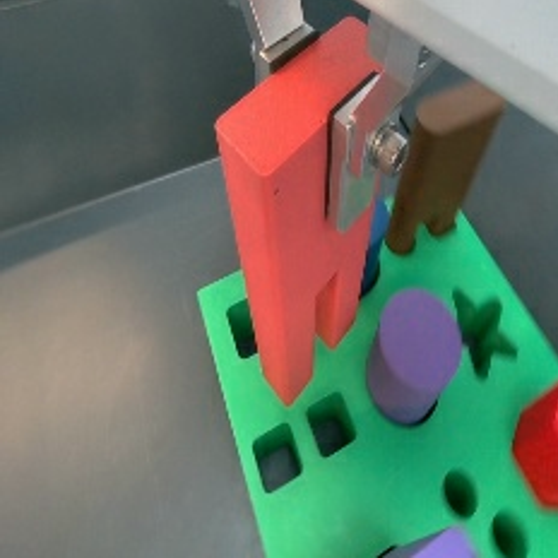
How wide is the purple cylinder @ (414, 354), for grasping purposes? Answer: It's about 47 mm across.
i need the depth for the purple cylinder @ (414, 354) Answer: Approximately 220 mm.
